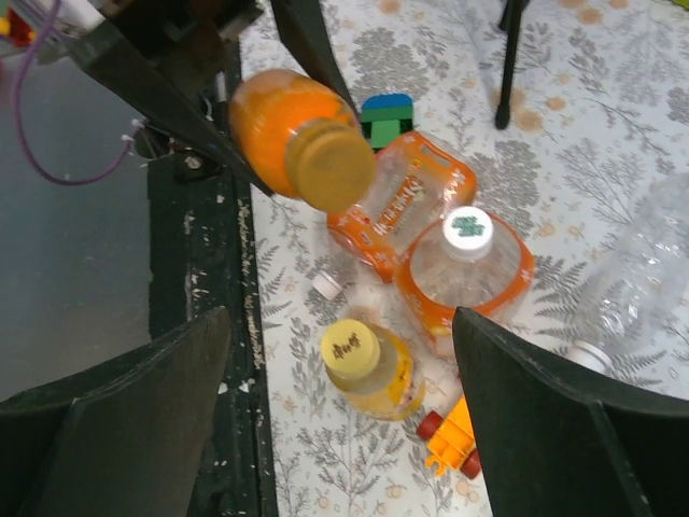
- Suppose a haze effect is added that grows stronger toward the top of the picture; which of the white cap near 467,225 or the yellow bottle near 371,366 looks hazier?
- the white cap
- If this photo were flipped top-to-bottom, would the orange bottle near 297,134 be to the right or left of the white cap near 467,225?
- left
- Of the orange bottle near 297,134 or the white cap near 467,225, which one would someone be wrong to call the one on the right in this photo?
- the orange bottle
